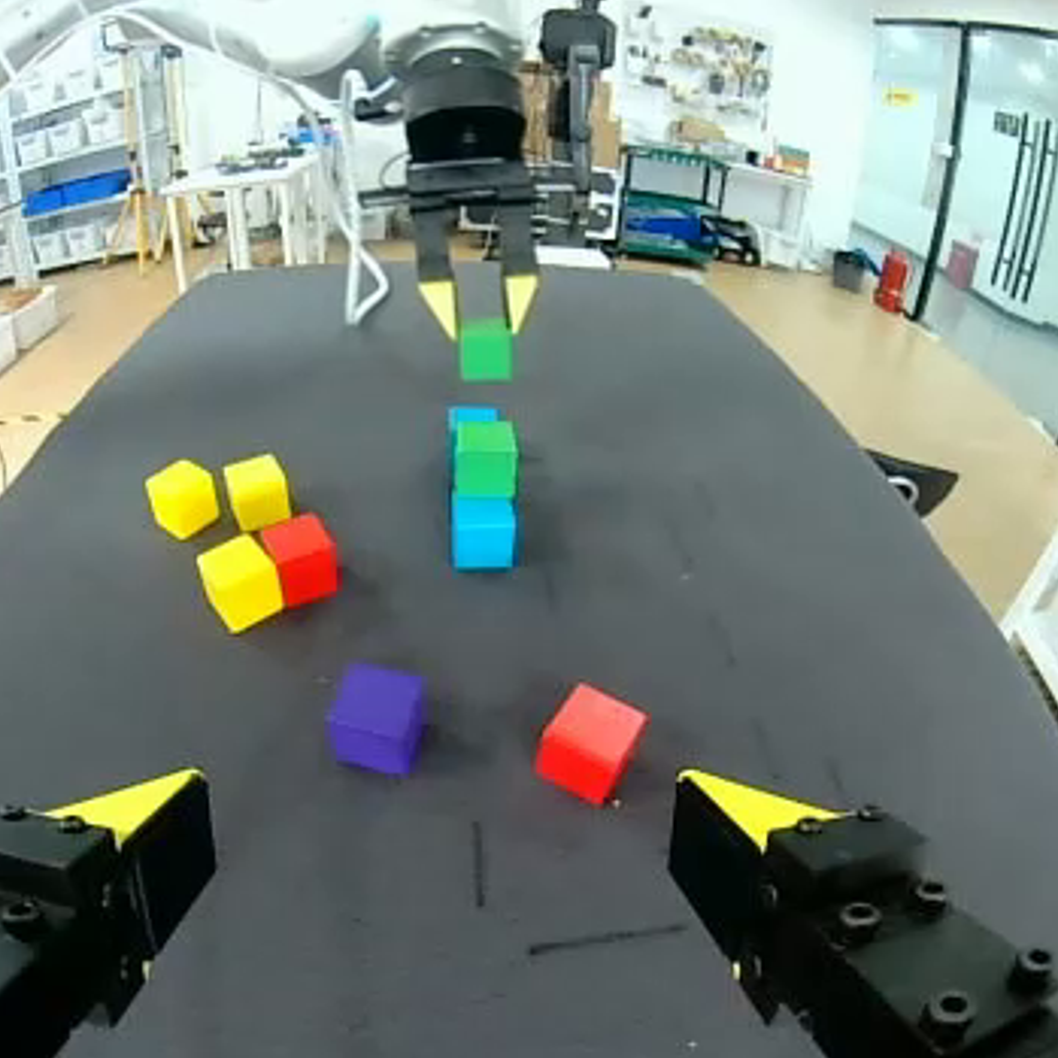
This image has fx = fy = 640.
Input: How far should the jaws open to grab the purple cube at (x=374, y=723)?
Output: 0.035 m.
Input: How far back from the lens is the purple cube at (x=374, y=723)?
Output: 0.227 m.
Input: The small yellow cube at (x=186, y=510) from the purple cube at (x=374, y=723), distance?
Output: 0.193 m.
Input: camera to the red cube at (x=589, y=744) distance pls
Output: 0.220 m.
